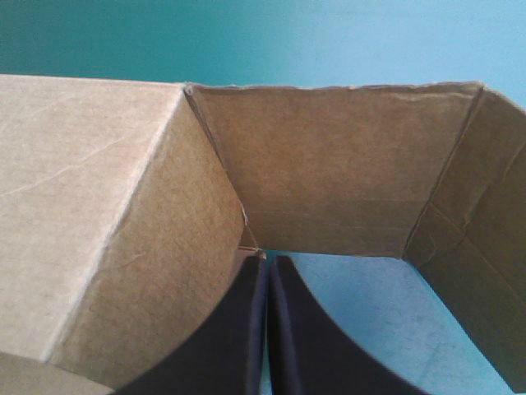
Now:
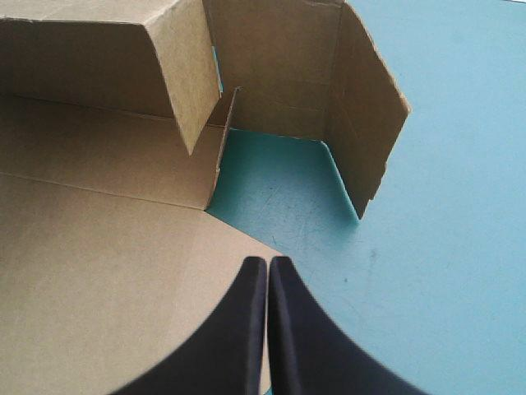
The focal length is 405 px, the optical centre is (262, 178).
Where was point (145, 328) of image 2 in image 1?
out of view
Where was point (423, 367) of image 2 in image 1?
out of view
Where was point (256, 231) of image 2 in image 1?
out of view
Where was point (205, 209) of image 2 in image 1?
hidden
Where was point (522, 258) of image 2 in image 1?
out of view
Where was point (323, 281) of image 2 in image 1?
out of view
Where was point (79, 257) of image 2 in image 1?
out of view
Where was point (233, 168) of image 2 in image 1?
hidden
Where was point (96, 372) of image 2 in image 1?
out of view
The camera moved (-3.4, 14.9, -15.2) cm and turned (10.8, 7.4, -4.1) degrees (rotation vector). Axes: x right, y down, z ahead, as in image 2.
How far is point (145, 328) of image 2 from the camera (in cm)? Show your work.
In image 1: out of view, so can't triangulate
Depth by eye ≈ 36.6 cm
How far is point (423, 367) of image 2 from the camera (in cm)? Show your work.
In image 1: out of view, so can't triangulate
Depth by eye ≈ 34.6 cm
